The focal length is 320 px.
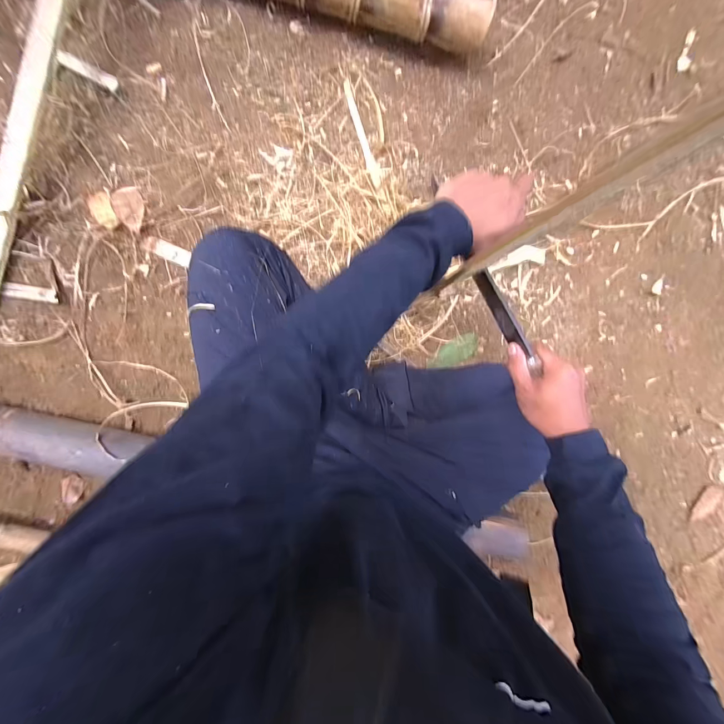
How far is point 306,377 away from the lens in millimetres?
237

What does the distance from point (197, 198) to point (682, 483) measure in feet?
3.899

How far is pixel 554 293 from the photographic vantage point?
2.229 feet

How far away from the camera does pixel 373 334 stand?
0.303 m

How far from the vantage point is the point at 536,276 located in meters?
0.674

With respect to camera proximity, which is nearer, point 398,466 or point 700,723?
point 700,723

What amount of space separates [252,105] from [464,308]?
58.0 cm

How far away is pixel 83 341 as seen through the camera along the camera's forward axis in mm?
633

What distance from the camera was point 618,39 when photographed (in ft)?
2.145

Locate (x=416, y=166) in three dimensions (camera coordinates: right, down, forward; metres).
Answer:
(0.109, -0.395, 0.647)

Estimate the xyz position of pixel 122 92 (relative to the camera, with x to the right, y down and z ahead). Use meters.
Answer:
(-0.458, -0.515, 0.613)

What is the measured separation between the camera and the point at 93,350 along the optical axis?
63.5 cm

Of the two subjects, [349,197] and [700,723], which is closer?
[700,723]

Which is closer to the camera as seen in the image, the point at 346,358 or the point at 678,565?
the point at 346,358

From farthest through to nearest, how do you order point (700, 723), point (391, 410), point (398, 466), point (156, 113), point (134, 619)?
1. point (156, 113)
2. point (391, 410)
3. point (398, 466)
4. point (700, 723)
5. point (134, 619)

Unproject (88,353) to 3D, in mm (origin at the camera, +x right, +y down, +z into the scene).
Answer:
(-539, -17, 632)

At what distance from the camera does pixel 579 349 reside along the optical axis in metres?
0.691

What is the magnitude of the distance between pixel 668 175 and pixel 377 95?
62.8 cm

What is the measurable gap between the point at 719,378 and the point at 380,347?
753 millimetres

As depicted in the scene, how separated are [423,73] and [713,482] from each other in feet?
3.543

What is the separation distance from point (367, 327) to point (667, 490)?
33.73 inches

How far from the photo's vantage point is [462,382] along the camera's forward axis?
579 millimetres

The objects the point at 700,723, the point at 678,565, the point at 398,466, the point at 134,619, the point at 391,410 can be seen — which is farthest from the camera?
the point at 678,565
